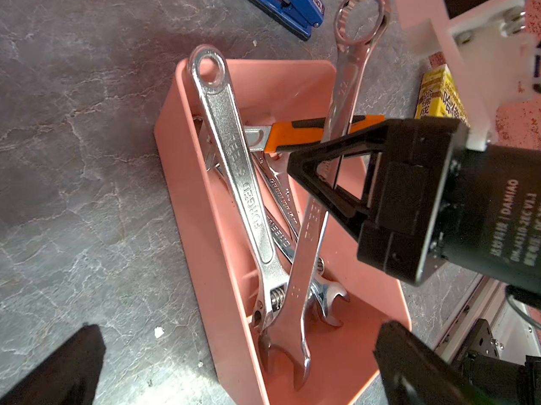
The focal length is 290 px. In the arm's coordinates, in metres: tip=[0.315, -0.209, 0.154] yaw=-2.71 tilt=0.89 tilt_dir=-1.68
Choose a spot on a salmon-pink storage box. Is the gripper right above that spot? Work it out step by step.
Salmon-pink storage box: pixel (202, 208)
Going straight down, the gripper lands at: (137, 293)
Gap right in the picture ≈ 0.019 m
Gap up in the picture ≈ 0.051 m
Picture right, in the arm's axes = (cos(yaw), sin(yaw)) = (cos(-2.71), sin(-2.71)) = (-0.908, -0.418)
Picture up, in the arm's axes = (-sin(yaw), cos(yaw)) = (0.418, -0.908)
Move = gap right · picture right + gap up · picture up = 0.019 · (-0.908, -0.418) + 0.051 · (0.418, -0.908) = (0.004, -0.054) m
Goal = tip + move = (0.315, -0.209) + (0.004, -0.054) = (0.319, -0.263) m
Length of the move = √(0.004² + (-0.054)²) = 0.054 m
Lined up (within 0.02 m)? 0.054 ≥ 0.02, so no
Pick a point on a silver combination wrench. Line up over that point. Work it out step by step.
Silver combination wrench: pixel (343, 98)
Going straight down, the gripper lands at: (137, 293)
Gap right in the picture ≈ 0.089 m
Gap up in the picture ≈ 0.115 m
Picture right, in the arm's axes = (cos(yaw), sin(yaw)) = (cos(-2.71), sin(-2.71)) = (-0.908, -0.418)
Picture up, in the arm's axes = (-sin(yaw), cos(yaw)) = (0.418, -0.908)
Move = gap right · picture right + gap up · picture up = 0.089 · (-0.908, -0.418) + 0.115 · (0.418, -0.908) = (-0.033, -0.142) m
Goal = tip + move = (0.315, -0.209) + (-0.033, -0.142) = (0.282, -0.351) m
Length of the move = √((-0.033)² + (-0.142)²) = 0.146 m
Lined up before moving (within 0.02 m)? 0.146 ≥ 0.02, so no
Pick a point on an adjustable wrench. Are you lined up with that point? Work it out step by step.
Adjustable wrench: pixel (233, 169)
Going straight down, the gripper lands at: (137, 293)
Gap right in the picture ≈ 0.042 m
Gap up in the picture ≈ 0.079 m
Picture right, in the arm's axes = (cos(yaw), sin(yaw)) = (cos(-2.71), sin(-2.71)) = (-0.908, -0.418)
Picture up, in the arm's axes = (-sin(yaw), cos(yaw)) = (0.418, -0.908)
Move = gap right · picture right + gap up · picture up = 0.042 · (-0.908, -0.418) + 0.079 · (0.418, -0.908) = (-0.005, -0.089) m
Goal = tip + move = (0.315, -0.209) + (-0.005, -0.089) = (0.310, -0.298) m
Length of the move = √((-0.005)² + (-0.089)²) = 0.089 m
Lined up (within 0.02 m)? 0.089 ≥ 0.02, so no
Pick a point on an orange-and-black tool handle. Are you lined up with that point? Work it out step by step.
Orange-and-black tool handle: pixel (304, 129)
Going straight down, the gripper lands at: (137, 293)
Gap right in the picture ≈ 0.106 m
Gap up in the picture ≈ 0.117 m
Picture right, in the arm's axes = (cos(yaw), sin(yaw)) = (cos(-2.71), sin(-2.71)) = (-0.908, -0.418)
Picture up, in the arm's axes = (-sin(yaw), cos(yaw)) = (0.418, -0.908)
Move = gap right · picture right + gap up · picture up = 0.106 · (-0.908, -0.418) + 0.117 · (0.418, -0.908) = (-0.047, -0.151) m
Goal = tip + move = (0.315, -0.209) + (-0.047, -0.151) = (0.268, -0.360) m
Length of the move = √((-0.047)² + (-0.151)²) = 0.158 m
Lined up (within 0.02 m)? 0.158 ≥ 0.02, so no
